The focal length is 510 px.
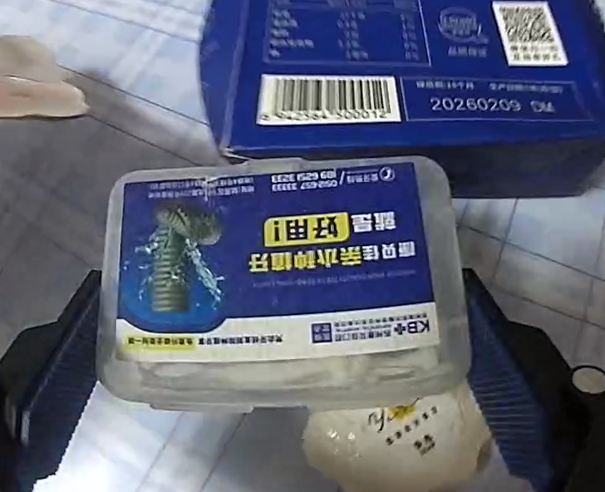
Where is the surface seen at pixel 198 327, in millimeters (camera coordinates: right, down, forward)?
(-21, 17, 103)

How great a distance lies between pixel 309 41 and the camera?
0.478 ft

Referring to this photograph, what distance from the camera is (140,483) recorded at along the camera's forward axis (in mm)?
141

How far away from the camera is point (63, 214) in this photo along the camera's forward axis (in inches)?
6.93

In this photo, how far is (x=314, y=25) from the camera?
148 mm

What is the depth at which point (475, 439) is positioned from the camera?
130 mm

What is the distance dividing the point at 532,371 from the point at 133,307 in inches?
3.11

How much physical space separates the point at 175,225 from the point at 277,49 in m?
0.07

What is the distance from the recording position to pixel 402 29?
147mm

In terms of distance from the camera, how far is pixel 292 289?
0.341 feet

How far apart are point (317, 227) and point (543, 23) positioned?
10.8 centimetres

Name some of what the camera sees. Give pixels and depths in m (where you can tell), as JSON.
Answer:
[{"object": "small clear plastic box", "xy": [283, 279]}, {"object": "flat blue coffee carton", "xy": [416, 13], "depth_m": 0.149}]

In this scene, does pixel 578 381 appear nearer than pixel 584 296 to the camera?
Yes

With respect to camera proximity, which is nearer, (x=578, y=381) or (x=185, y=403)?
(x=578, y=381)

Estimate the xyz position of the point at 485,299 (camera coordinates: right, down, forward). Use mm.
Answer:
(38, 12, 104)

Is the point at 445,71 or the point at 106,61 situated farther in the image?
the point at 106,61

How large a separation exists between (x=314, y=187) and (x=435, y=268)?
0.03 metres

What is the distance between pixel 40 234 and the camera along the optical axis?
6.83 inches
